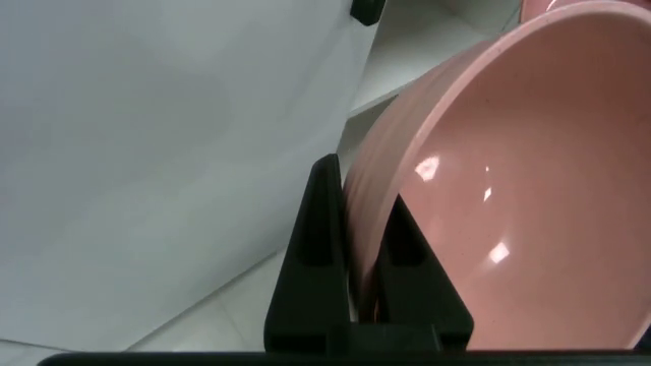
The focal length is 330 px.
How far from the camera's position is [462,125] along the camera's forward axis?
0.467 feet

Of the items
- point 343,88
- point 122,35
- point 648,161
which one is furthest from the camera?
point 343,88

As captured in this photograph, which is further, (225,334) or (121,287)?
(225,334)

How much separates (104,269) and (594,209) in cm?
35.9

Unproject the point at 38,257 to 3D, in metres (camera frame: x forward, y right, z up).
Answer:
(0.238, -0.204, -0.050)

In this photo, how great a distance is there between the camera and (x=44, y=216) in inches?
8.44

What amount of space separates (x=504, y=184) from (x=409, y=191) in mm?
49

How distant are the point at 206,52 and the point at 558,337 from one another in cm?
23.9

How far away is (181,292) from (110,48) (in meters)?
0.367

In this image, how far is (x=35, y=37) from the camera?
14.3 centimetres

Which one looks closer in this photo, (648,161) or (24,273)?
(648,161)

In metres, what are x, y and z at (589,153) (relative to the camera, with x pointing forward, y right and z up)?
(0.140, 0.113, 0.015)

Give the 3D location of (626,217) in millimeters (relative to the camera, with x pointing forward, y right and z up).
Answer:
(142, 130, -12)

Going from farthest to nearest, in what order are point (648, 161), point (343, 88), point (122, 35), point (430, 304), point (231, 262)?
point (231, 262), point (343, 88), point (122, 35), point (648, 161), point (430, 304)

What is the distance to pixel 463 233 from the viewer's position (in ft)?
0.527

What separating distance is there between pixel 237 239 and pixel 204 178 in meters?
0.164

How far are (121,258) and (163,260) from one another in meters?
0.055

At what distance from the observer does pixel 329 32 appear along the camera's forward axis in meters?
0.259

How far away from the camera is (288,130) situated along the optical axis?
1.072 feet

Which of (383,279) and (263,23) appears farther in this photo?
(263,23)

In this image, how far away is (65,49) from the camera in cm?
15.3

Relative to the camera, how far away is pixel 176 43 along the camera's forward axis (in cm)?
18.6

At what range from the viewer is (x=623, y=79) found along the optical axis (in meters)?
0.113
